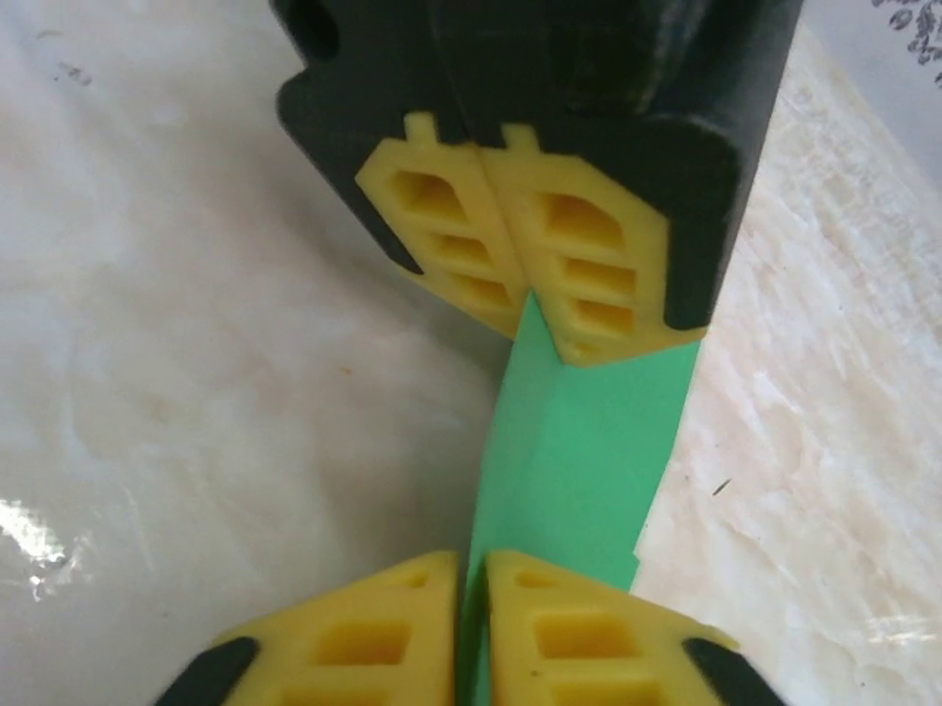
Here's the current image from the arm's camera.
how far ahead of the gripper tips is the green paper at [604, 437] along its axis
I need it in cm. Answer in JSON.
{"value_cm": 3.5}
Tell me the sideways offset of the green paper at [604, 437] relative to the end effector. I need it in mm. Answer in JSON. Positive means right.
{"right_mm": 28}
